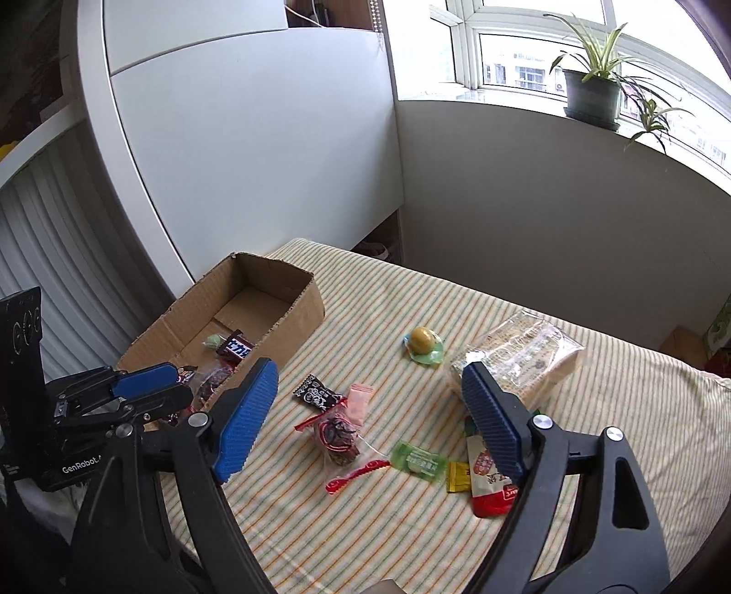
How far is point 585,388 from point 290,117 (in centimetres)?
57.2

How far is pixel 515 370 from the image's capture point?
202 mm

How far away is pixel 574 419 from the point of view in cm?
19.4

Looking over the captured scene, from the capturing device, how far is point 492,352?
228 mm

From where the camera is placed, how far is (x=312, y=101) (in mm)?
431

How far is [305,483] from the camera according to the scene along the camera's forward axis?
0.20m

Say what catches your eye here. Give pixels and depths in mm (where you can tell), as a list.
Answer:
- white cabinet (251,160): 385 mm
- red sachet (489,485): 168 mm
- striped cloth (457,539)
- yellow-green jelly cup (423,343): 280 mm
- black packet (318,393): 259 mm
- pink packet (357,400): 253 mm

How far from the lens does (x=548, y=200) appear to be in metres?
0.55

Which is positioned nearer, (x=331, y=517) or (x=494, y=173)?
(x=331, y=517)

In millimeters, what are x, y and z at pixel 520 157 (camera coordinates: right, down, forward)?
(353, -304, 531)

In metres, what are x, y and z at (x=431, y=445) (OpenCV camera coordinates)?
(0.055, 0.136, 0.213)

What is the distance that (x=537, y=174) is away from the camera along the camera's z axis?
530mm

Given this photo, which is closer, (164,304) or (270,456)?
(270,456)

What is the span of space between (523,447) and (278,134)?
0.50 metres

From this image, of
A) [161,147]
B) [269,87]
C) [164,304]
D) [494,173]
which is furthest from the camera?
[494,173]

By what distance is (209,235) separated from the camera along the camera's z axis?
0.37 m

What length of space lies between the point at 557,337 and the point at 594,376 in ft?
0.29

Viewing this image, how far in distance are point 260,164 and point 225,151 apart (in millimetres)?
70
